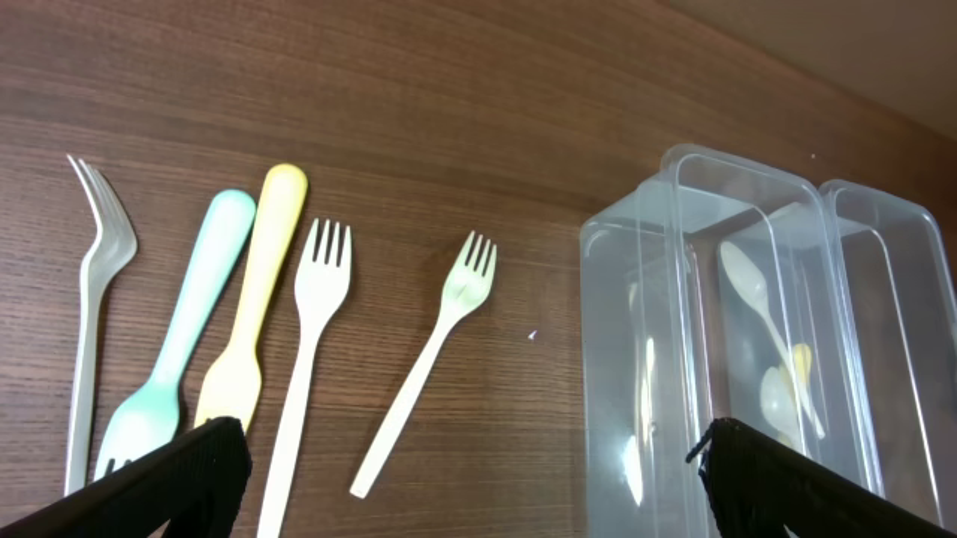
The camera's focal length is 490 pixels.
<question>Which is farther from the gripper's fingertips, the white spoon @ (745, 277) or the pale blue handle @ (228, 223)?</question>
<answer>white spoon</answer>
<question>Horizontally in the image, which side of the yellow handle @ (284, 187) is the gripper on?</question>
<answer>right</answer>
<question>The white fork @ (467, 289) stays put; if you carried the yellow handle @ (284, 187) there, would you move it right or left across the image?</question>
<answer>right</answer>
<question>Is the yellow plastic utensil @ (234, 381) located left or right of the gripper in the camera view?</question>
<answer>left</answer>
<question>Looking at the picture, is the yellow plastic utensil @ (234, 381) down or up from the white fork @ (467, 289)? Just say which.</question>
<answer>down</answer>
